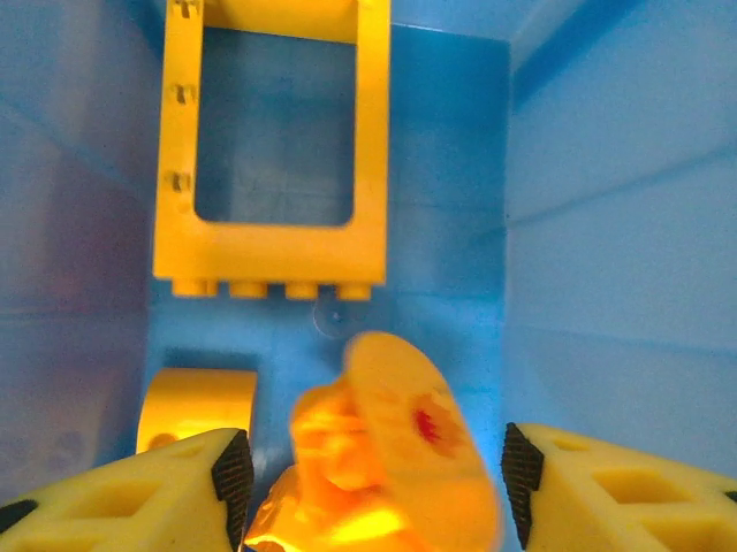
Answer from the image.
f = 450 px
<question>Is the blue bin at <576, 230> left or right of the gripper, and by how much (cm)?</question>
<answer>right: 6</answer>
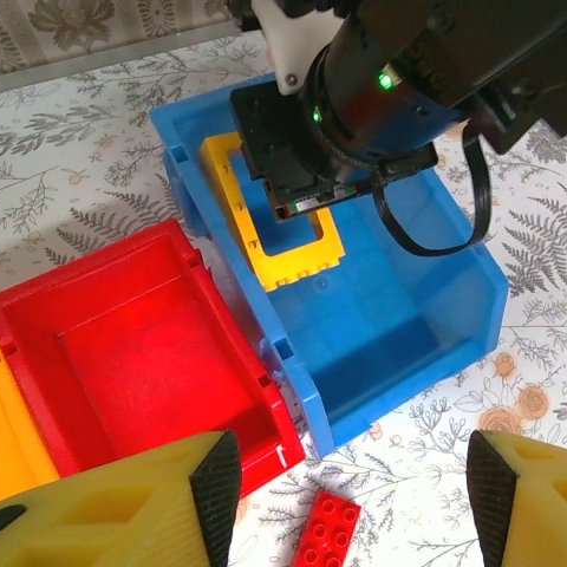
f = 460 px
<question>Is the red bin at <141, 354> left or right of the gripper, and by how much (cm)?</question>
<answer>left: 15</answer>
